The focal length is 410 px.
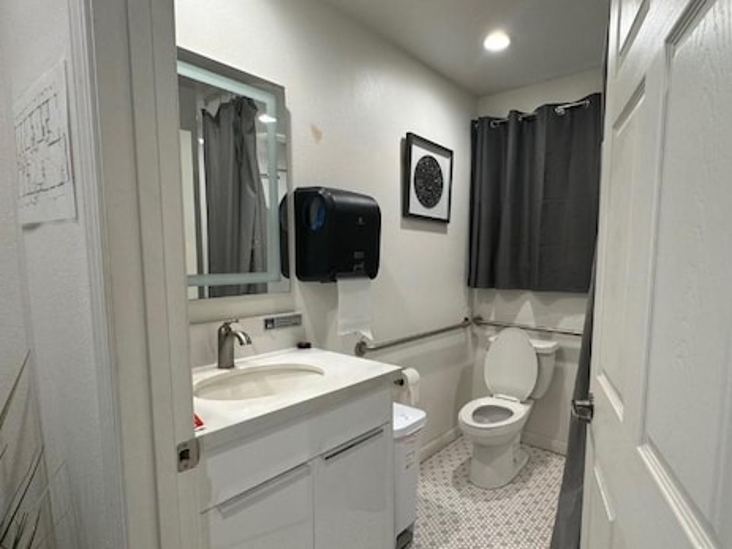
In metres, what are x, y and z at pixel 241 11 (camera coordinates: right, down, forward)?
(-0.42, -0.92, 1.59)

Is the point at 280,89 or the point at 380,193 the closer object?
the point at 280,89

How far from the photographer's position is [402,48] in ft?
7.13

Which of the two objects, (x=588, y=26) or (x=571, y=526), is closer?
(x=571, y=526)

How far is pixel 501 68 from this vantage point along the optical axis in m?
2.32

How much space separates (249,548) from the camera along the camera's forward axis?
1017mm

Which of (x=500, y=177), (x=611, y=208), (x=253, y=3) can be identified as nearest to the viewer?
(x=611, y=208)

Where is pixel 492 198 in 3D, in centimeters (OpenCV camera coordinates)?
(85, -50, 267)

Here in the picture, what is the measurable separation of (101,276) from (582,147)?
7.78 ft

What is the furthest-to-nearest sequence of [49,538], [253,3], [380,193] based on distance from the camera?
1. [380,193]
2. [253,3]
3. [49,538]

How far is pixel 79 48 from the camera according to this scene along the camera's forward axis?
739mm

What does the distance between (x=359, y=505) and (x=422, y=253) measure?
144 cm

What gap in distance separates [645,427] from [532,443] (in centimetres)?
228

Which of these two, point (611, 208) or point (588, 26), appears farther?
point (588, 26)

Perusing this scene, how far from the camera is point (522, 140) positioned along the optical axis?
2.50 meters

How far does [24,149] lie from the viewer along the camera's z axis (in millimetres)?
1017

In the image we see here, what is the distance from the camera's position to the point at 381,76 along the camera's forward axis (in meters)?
2.10

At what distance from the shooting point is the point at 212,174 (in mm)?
1557

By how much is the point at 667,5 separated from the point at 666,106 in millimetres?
144

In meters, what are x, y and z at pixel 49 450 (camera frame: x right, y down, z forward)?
(-0.76, 0.44, 1.10)

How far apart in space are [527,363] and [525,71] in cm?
169

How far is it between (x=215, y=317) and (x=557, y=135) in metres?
2.09

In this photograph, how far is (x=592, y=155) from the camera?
7.26 feet
